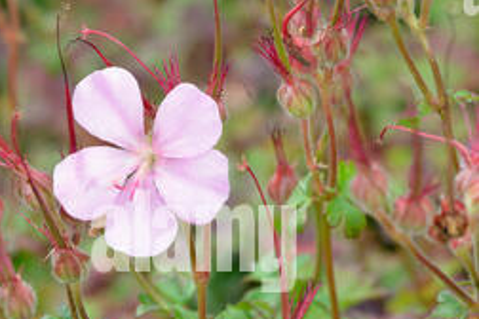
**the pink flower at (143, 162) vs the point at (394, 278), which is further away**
the point at (394, 278)

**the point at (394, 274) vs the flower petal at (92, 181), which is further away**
the point at (394, 274)

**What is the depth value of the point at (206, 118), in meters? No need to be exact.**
About 0.22 meters.

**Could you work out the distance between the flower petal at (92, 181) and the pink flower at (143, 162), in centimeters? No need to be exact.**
Best guess: 1 centimeter.

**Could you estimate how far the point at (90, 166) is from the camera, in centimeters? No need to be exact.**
23 centimeters or so.

